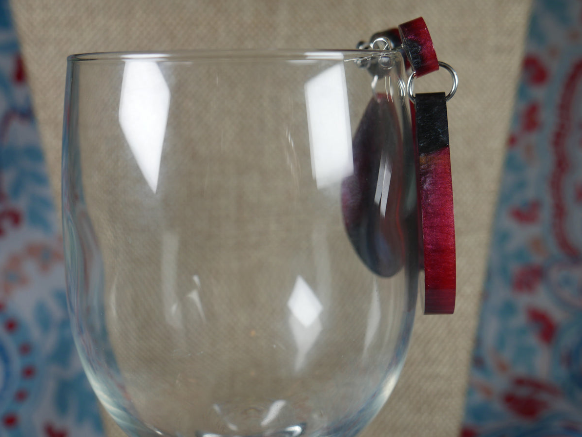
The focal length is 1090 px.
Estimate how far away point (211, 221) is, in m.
0.211
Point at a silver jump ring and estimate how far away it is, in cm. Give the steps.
Location: (442, 66)
Edge pixels: (406, 87), (457, 78)
Size in pixels = √((457 - 406)² + (87 - 78)²) = 52 px
True size ≈ 1.0 cm
Distance = focal length · true size / size in pixels = 1090 · 1.0 / 52 = 21.0 cm
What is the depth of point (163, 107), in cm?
19.4
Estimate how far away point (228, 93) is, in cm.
19.7
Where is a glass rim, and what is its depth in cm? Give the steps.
Location: (227, 54)
Edge pixels: (69, 57), (399, 54)
Size in pixels = √((399 - 69)² + (57 - 54)²) = 330 px
True size ≈ 5.8 cm
Distance = focal length · true size / size in pixels = 1090 · 5.8 / 330 = 19.2 cm
